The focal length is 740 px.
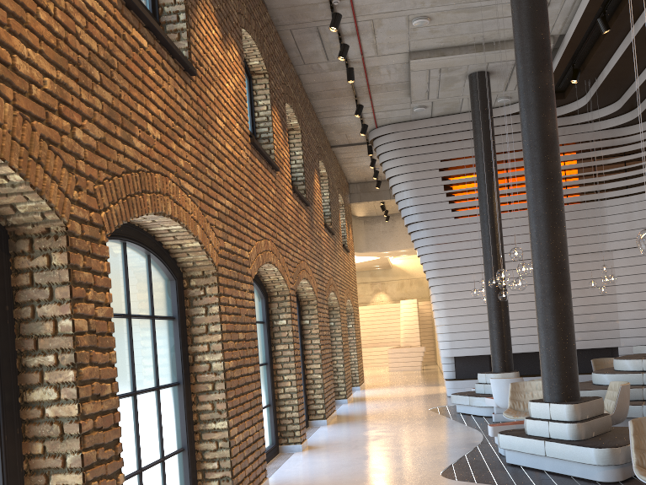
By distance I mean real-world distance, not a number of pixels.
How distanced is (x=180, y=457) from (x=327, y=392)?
7390 mm

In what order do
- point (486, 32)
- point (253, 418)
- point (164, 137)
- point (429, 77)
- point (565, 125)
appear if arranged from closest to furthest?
point (164, 137) → point (253, 418) → point (486, 32) → point (429, 77) → point (565, 125)

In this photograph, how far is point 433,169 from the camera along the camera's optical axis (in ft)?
54.1

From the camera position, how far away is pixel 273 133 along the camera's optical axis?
33.7ft

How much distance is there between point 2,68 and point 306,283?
9262 mm

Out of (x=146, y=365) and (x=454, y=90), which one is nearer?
(x=146, y=365)

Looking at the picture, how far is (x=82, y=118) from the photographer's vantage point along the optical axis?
13.8 feet

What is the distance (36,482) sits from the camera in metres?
3.68

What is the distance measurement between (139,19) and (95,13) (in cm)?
78

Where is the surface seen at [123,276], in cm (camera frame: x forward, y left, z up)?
(545, 146, -25)

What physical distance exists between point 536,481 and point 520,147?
10.2 metres

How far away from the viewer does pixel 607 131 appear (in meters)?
15.6

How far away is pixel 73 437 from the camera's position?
12.1ft

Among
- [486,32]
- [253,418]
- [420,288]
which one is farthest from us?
[420,288]

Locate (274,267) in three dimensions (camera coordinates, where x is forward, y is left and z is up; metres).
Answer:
(9.51, 0.61, -0.33)

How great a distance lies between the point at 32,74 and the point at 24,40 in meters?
0.16

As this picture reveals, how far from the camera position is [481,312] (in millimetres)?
16154

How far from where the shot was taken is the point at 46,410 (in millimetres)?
3715

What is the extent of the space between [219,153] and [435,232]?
10.0 m

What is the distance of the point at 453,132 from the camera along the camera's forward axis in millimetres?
16370

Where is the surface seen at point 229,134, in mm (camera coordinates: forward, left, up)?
(7630, 937, 1072)

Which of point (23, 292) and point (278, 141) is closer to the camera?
point (23, 292)

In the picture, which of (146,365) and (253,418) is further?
(253,418)
